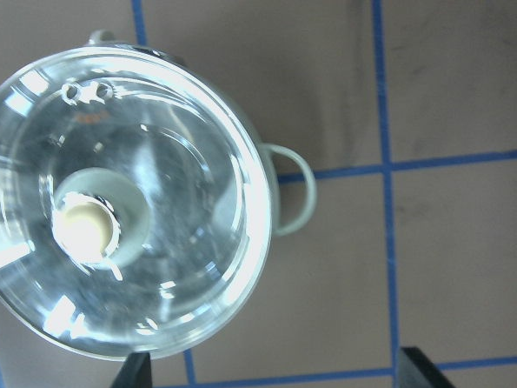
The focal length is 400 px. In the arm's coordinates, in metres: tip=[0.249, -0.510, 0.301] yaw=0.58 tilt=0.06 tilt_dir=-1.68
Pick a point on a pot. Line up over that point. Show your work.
Pot: at (79, 234)
Going straight down, the gripper lands at: (264, 250)
Error right in the picture ≈ -0.128 m
Error up in the picture ≈ 0.025 m
Picture right, in the arm's axes = (cos(yaw), sin(yaw)) = (cos(0.58), sin(0.58)) = (0.836, 0.548)
Picture up, in the arm's axes = (-sin(yaw), cos(yaw)) = (-0.548, 0.836)
Move = error right × picture right + error up × picture up = -0.128 × (0.836, 0.548) + 0.025 × (-0.548, 0.836) = (-0.121, -0.049) m
New position = tip + move = (0.249, -0.510) + (-0.121, -0.049) = (0.128, -0.559) m
Length of the move = √((-0.121)² + (-0.049)²) = 0.131 m
Lined up already (within 0.02 m)? 0.131 ≥ 0.02, so no
